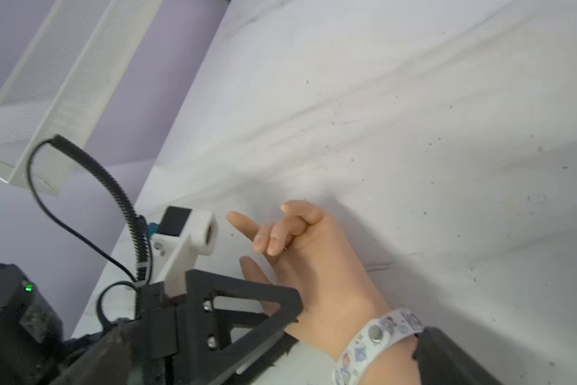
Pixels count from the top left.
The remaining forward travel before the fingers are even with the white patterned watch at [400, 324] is 68 mm.
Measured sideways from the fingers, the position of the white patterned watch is 78 mm right.
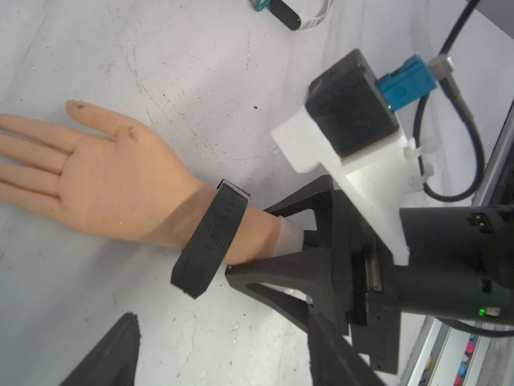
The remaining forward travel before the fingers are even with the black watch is 63 mm.
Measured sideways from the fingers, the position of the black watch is 10 mm left.
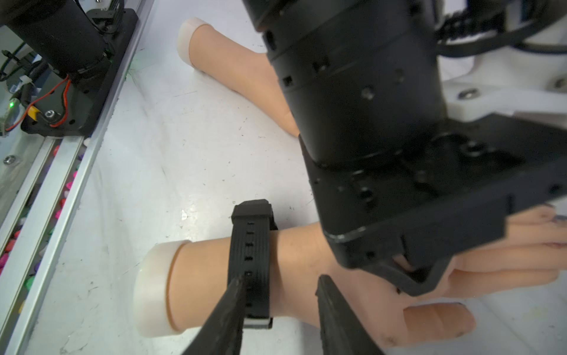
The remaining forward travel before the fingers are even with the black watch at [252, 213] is 37 mm.
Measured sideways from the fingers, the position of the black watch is 18 mm left.
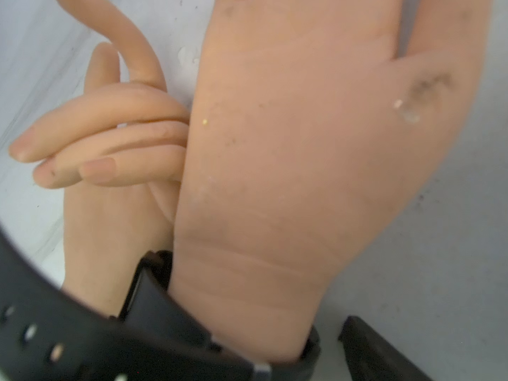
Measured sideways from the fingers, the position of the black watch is 24 mm left.
